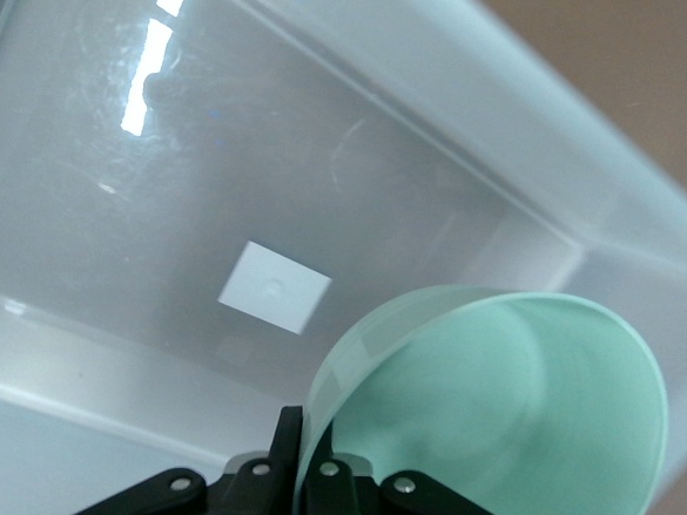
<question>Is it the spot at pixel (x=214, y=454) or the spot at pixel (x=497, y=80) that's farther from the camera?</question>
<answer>The spot at pixel (x=214, y=454).</answer>
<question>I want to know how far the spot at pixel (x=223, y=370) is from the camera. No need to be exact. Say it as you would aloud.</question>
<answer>Two hundred thirty-three millimetres.</answer>
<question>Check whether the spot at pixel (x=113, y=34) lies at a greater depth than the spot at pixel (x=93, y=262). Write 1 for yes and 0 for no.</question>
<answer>0</answer>
